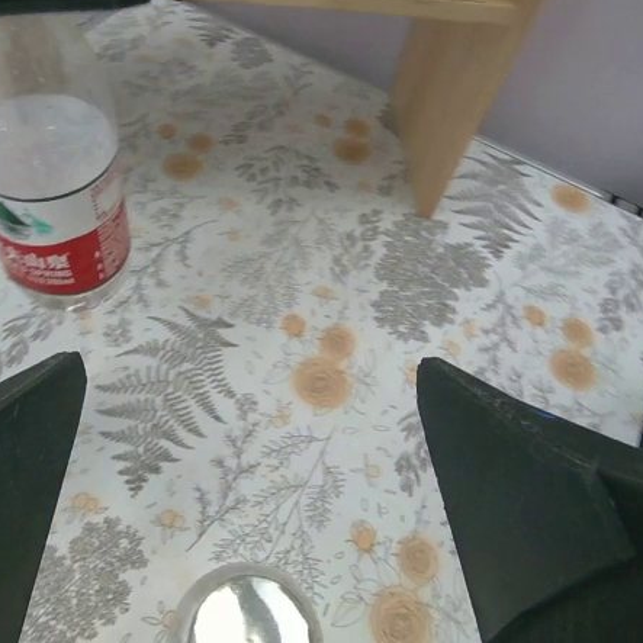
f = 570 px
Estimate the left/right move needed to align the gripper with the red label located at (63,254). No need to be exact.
8 centimetres to the left or so.
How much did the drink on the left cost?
I can't tell its price from the photo.
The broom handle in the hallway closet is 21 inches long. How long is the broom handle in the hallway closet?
21 inches
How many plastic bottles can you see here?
There is one plastic bottle.
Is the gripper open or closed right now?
The gripper is open.
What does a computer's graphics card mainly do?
It mainly processes and renders the images shown on the screen.
